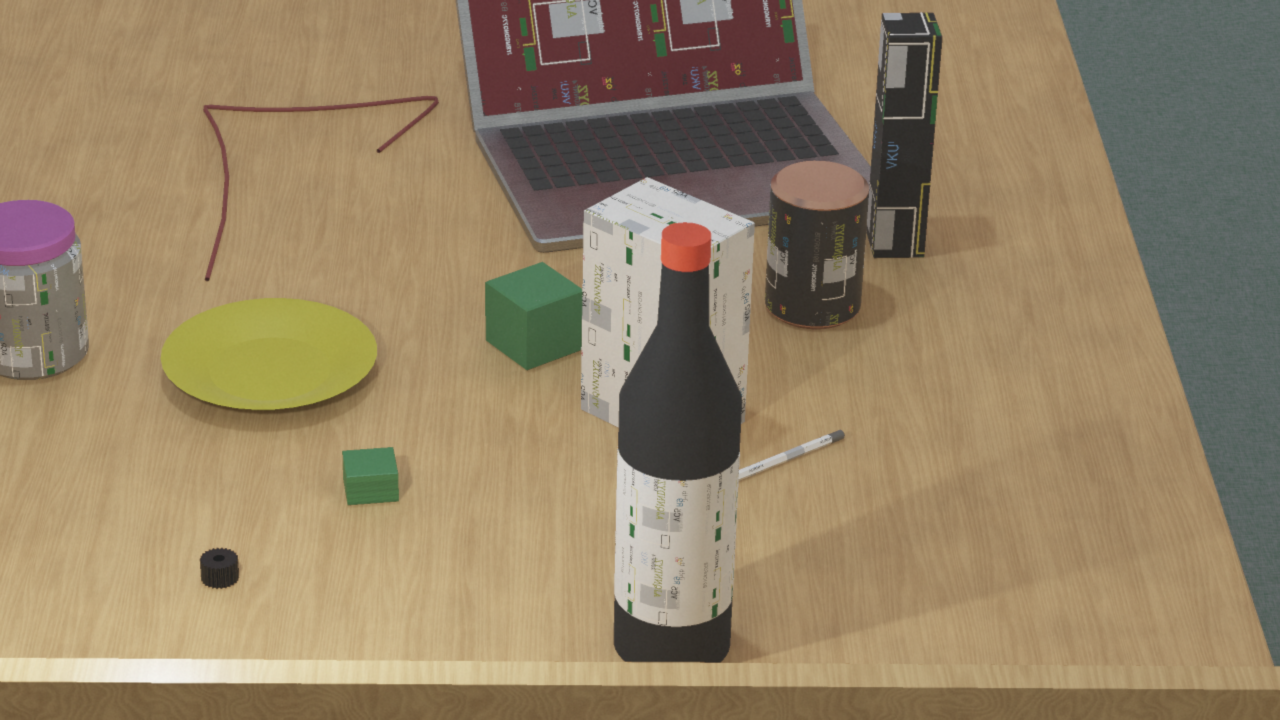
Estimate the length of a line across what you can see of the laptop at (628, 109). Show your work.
True size ≈ 30.2 cm
Endpoints: (473, 129), (813, 87)
Apparent size = √((813 − 473)² + (129 − 87)²) = 343 px
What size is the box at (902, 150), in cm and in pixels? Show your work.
True size ≈ 19.8 cm
Endpoints: (895, 257), (913, 13)
Apparent size = √((913 − 895)² + (257 − 13)²) = 245 px
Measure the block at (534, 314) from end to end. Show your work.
True size ≈ 8.0 cm
Endpoints: (534, 264), (534, 367)
Apparent size = 367 − 264 = 103 px
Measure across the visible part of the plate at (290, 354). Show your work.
True size ≈ 15.7 cm
Endpoints: (161, 354), (376, 354)
Apparent size = 376 − 161 = 215 px
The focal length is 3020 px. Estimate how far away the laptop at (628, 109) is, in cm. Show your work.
Depth = focal length × true size ÷ apparent size = 3020 × 30.2 ÷ 343 = 265.9 cm
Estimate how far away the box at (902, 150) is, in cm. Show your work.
Depth = focal length × true size ÷ apparent size = 3020 × 19.8 ÷ 245 = 244.1 cm
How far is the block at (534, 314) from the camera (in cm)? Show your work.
Depth = focal length × true size ÷ apparent size = 3020 × 8.0 ÷ 103 = 234.6 cm
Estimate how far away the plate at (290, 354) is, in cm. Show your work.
Depth = focal length × true size ÷ apparent size = 3020 × 15.7 ÷ 215 = 220.5 cm
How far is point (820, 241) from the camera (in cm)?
225.3
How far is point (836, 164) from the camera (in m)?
2.292
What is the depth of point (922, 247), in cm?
239.1
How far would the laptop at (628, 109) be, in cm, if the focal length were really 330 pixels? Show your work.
Depth = focal length × true size ÷ apparent size = 330 × 30.2 ÷ 343 = 29.1 cm
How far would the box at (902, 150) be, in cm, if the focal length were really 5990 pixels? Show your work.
Depth = focal length × true size ÷ apparent size = 5990 × 19.8 ÷ 245 = 484.1 cm
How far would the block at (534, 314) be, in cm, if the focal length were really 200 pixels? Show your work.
Depth = focal length × true size ÷ apparent size = 200 × 8.0 ÷ 103 = 15.5 cm
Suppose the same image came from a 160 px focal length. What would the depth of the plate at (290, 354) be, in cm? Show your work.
Depth = focal length × true size ÷ apparent size = 160 × 15.7 ÷ 215 = 11.7 cm
